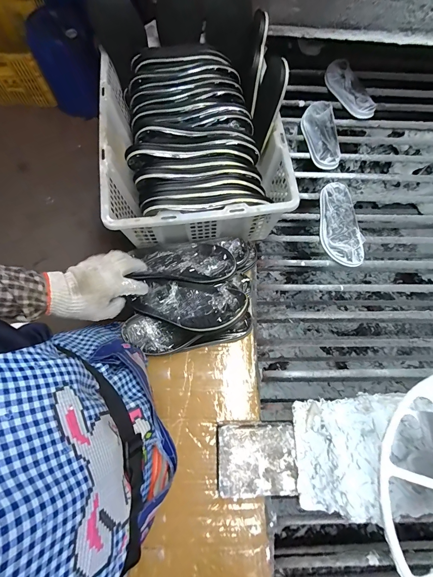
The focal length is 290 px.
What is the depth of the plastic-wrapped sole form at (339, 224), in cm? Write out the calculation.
Endpoints: (327, 184), (353, 267)
Physical size ≈ 22.0 cm
Size in the image = √((353 - 327)² + (267 - 184)²) = 87 px
Depth = focal length · physical size / size in the image = 290 · 22.0 / 87 = 73.3 cm
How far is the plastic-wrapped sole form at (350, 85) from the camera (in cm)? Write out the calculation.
Endpoints: (330, 63), (367, 119)
Physical size ≈ 20.6 cm
Size in the image = √((367 - 330)² + (119 - 63)²) = 67 px
Depth = focal length · physical size / size in the image = 290 · 20.6 / 67 = 89.2 cm
